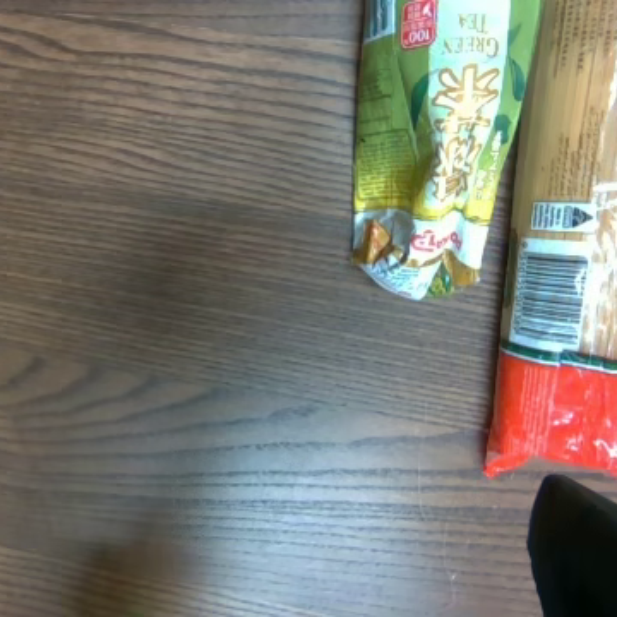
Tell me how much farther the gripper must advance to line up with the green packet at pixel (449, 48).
135 mm

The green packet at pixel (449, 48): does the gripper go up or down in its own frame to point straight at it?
up

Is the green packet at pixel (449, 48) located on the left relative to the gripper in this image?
no

